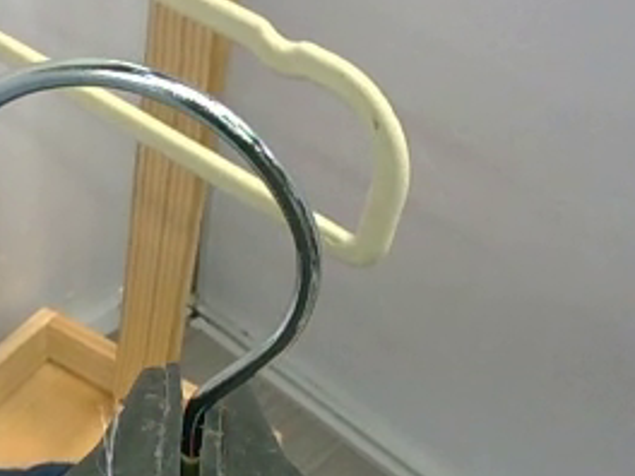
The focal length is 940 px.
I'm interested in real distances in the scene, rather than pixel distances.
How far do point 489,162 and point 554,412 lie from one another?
0.649ft

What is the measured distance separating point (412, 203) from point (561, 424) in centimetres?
19.8

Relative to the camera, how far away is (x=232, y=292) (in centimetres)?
90.6

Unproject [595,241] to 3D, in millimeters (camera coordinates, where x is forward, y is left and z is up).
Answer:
(636, -178, -3)

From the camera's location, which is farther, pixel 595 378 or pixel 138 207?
pixel 595 378

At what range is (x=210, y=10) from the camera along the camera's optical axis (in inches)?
11.94

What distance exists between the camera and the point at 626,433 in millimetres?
685

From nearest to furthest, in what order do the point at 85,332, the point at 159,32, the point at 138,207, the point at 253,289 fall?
1. the point at 159,32
2. the point at 138,207
3. the point at 85,332
4. the point at 253,289

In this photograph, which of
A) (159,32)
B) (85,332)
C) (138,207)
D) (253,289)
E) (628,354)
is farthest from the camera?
(253,289)

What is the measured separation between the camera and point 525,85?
62.0 cm

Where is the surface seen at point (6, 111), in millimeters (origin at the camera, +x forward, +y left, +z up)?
(654, 221, 90)

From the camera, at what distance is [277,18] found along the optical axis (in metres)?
0.726

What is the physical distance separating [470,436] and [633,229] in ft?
0.810

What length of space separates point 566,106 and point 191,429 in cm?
52.5

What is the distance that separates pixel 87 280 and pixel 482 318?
346mm

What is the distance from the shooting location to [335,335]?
838mm

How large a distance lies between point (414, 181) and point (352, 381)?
22.3cm

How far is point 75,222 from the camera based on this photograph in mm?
778

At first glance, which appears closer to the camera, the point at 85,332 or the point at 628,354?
the point at 628,354

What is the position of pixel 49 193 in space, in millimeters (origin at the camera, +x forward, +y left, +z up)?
(733, 213, 35)

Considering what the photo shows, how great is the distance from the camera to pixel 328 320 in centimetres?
83.5

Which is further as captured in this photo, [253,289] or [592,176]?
[253,289]

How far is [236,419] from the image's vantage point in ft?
0.391
